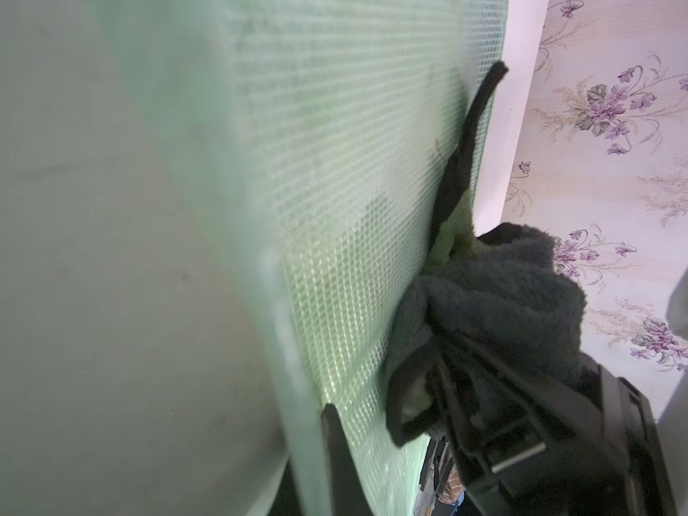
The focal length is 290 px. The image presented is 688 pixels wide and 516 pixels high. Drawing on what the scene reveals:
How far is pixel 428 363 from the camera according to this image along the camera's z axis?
13.6 centimetres

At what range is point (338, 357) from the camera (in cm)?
9.8

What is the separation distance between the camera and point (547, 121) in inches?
20.66

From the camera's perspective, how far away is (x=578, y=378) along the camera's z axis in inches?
5.40

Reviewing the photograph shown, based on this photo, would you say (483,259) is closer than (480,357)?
No

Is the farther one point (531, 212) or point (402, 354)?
point (531, 212)

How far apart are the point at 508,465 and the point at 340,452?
9.5 cm

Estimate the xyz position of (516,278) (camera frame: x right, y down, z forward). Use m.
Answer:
(0.081, 0.009, 0.143)

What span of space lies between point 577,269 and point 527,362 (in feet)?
1.922

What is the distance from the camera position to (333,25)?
0.056 m

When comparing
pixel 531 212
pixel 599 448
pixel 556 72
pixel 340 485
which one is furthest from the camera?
pixel 531 212

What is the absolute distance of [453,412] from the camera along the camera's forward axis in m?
0.139

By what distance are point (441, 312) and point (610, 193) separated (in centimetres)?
56.5

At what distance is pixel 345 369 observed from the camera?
4.11 inches

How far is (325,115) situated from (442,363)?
0.122 metres

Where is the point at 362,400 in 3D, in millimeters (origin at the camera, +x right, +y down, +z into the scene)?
(7, 56, 123)

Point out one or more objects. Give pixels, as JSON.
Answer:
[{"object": "mesh", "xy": [338, 200]}]

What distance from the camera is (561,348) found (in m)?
0.130
